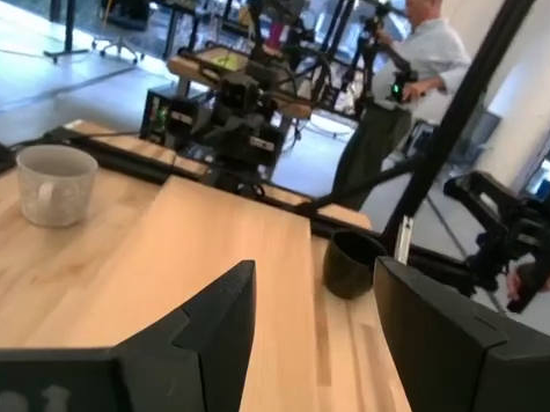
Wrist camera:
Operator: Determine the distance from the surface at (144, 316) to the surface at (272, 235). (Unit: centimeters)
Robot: 20.8 cm
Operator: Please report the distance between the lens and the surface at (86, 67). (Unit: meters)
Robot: 3.583 m
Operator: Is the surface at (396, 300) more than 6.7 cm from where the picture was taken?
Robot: yes
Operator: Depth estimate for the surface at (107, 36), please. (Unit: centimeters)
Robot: 383.2 cm
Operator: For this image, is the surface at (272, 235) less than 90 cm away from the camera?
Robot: yes
